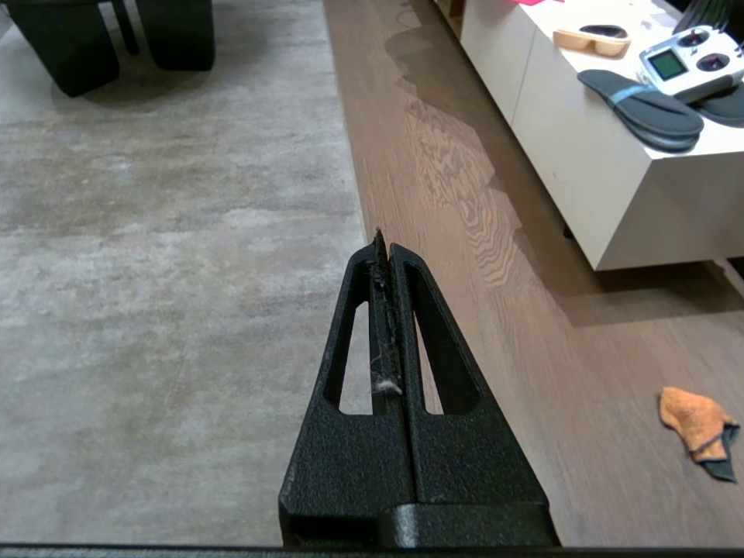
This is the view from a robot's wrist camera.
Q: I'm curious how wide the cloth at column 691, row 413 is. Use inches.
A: 3.8 in.
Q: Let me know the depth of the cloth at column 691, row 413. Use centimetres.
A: 95.4 cm.
